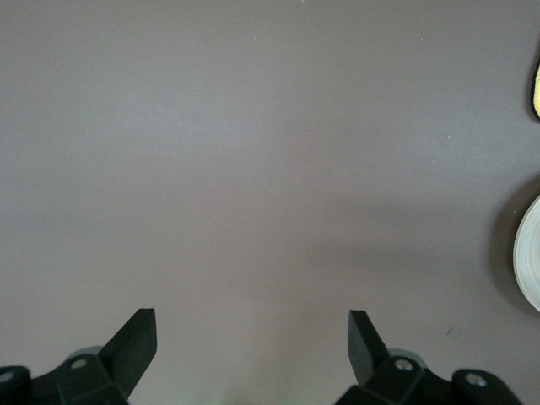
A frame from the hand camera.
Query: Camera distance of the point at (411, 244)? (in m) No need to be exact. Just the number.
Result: 0.63
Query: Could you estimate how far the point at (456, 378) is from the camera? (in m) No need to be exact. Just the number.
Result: 0.10
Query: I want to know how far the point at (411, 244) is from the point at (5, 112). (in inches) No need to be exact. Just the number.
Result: 33
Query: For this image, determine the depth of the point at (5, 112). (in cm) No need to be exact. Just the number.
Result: 63
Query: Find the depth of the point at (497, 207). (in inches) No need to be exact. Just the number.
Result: 24
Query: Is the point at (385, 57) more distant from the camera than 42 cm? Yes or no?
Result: yes
